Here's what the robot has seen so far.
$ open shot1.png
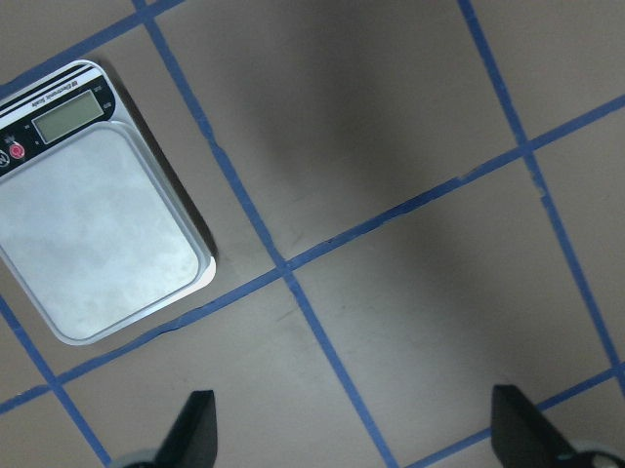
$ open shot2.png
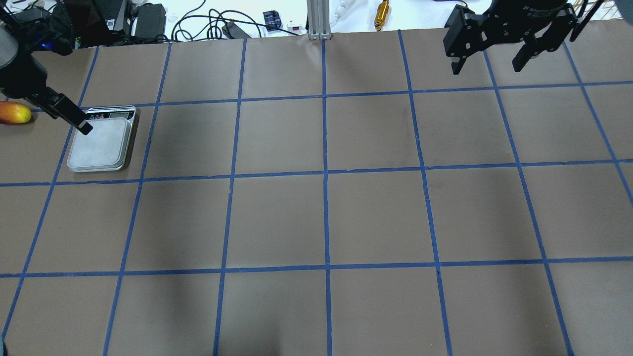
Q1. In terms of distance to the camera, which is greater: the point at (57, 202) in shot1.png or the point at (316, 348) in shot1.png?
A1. the point at (316, 348) in shot1.png

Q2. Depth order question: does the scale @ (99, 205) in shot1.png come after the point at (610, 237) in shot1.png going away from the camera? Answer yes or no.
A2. no

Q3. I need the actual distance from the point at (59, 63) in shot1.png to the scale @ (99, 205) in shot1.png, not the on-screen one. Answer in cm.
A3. 12.5 centimeters

